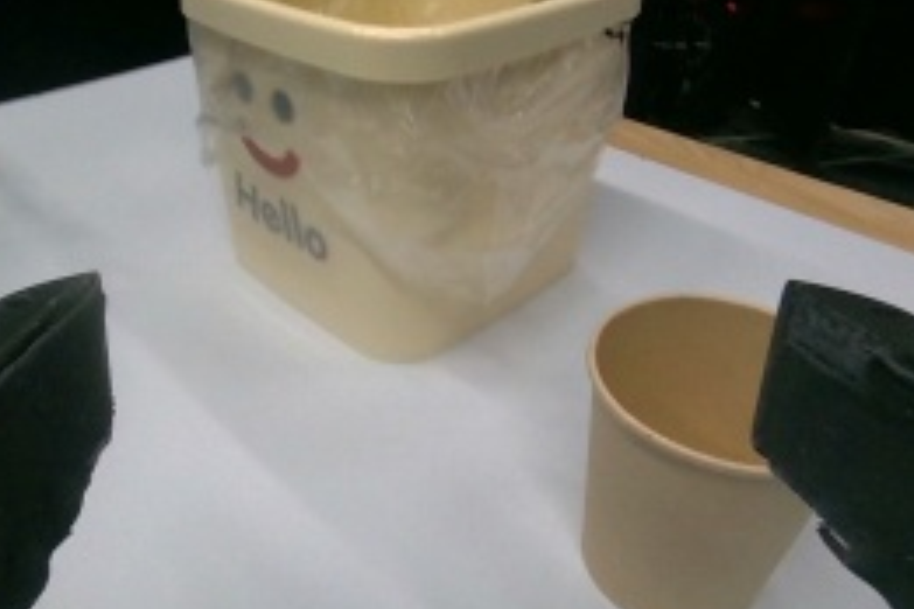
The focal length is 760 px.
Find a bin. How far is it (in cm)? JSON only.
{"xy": [404, 40], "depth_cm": 24.6}
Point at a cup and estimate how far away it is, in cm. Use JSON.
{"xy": [695, 516], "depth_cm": 19.3}
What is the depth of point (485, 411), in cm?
30.9
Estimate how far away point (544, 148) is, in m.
0.29
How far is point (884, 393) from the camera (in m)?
0.07
